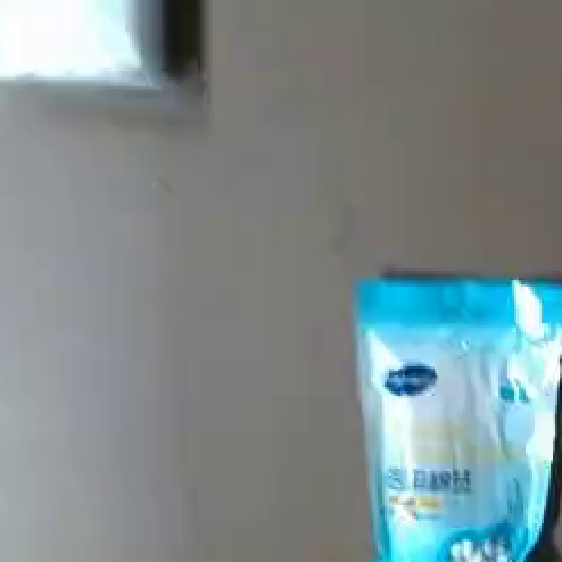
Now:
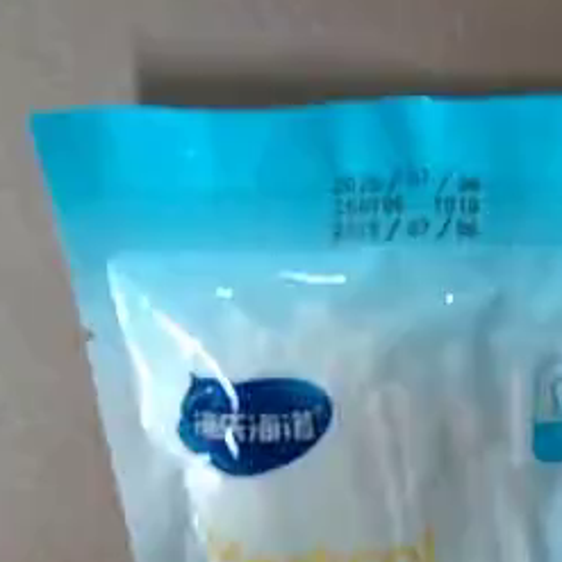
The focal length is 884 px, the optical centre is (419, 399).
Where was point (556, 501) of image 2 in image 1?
[507, 415]
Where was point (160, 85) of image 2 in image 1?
[391, 276]
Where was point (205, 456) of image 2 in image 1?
[393, 391]
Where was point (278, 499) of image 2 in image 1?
[415, 405]
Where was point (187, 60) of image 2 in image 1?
[400, 270]
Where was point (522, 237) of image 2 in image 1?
[495, 324]
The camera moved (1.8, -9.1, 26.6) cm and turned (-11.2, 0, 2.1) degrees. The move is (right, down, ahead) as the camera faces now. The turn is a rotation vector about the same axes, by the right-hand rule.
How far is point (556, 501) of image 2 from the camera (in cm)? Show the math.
Same point in image 1: (507, 415)
Lens distortion: small
Corrected for the turn = (507, 415) rotated by (11.2, 0, -2.1) degrees = (506, 237)
Disparity in y = 237 - 501 = -264 px
Pixels from centre = 237 - 399 = -162 px
Depth = (focal length * move down - pixels from centre * move ahead) / disparity = (884 * (-9.1) - (-162) * 26.6) / (-264) = (-8044.4 - (-4309.2)) / (-264) = -3735.2 / (-264) = 14.1 cm
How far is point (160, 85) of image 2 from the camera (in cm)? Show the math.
Same point in image 1: (391, 276)
Lens distortion: small
Corrected for the turn = (391, 276) rotated by (11.2, 0, -2.1) degrees = (382, 94)
Disparity in x = 382 - 160 = 222 px
Pixels from centre = 382 - 419 = -37 px
Depth = (focal length * move right - pixels from centre * move ahead) / disparity = (884 * 1.8 - (-37) * 26.6) / 222 = (1591.2 - (-984.2)) / 222 = 2575.4 / 222 = 11.6 cm
